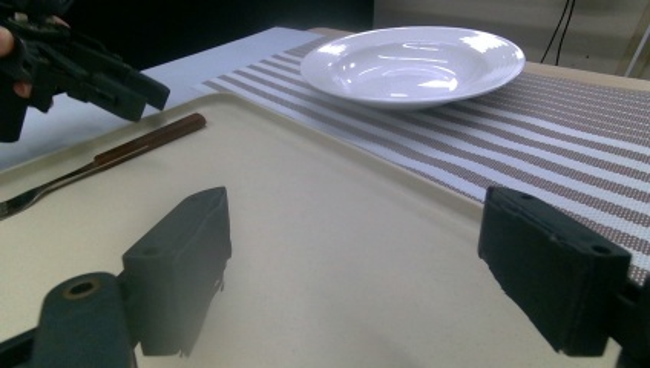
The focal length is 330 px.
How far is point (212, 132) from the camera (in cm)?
30.9
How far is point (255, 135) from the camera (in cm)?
29.7
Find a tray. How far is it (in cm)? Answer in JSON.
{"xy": [362, 287], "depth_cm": 16.6}
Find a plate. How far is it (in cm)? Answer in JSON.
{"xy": [410, 68], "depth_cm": 37.0}
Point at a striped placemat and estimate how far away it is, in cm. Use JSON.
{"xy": [548, 138], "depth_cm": 25.6}
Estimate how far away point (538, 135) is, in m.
0.261
